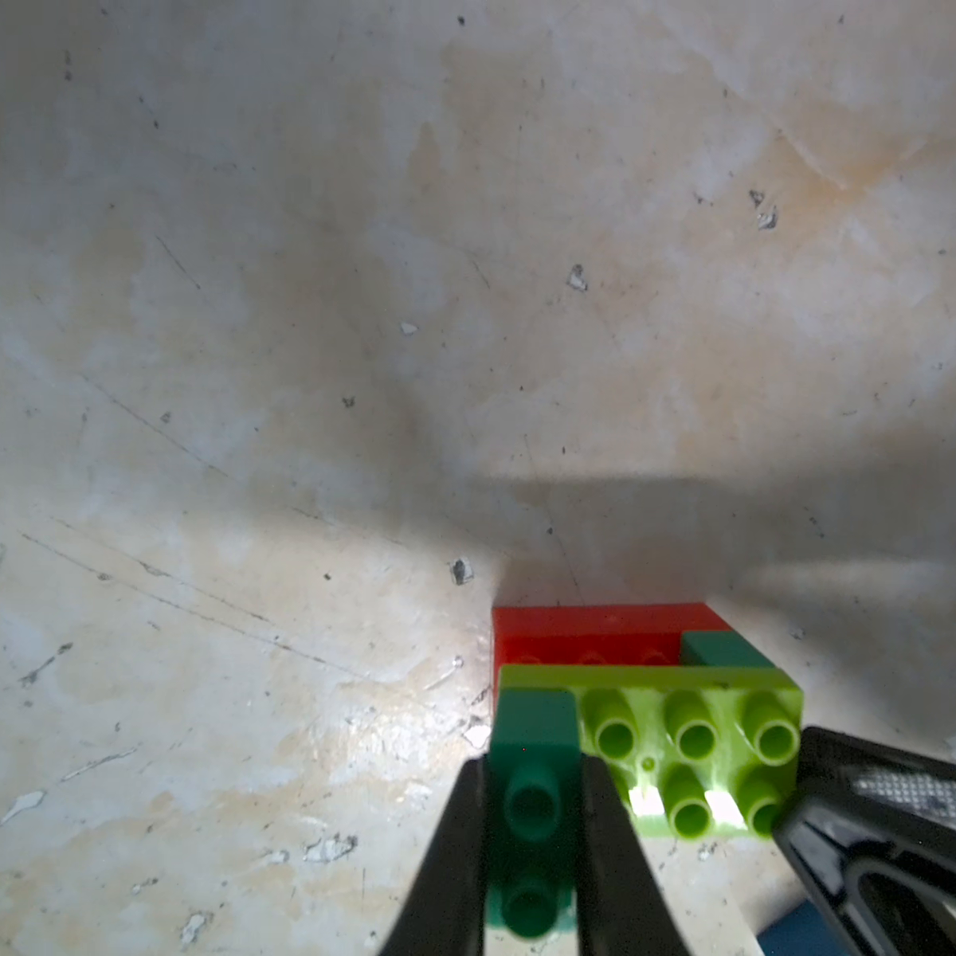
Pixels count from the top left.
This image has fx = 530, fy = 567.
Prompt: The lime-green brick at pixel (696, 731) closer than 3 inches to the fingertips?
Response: yes

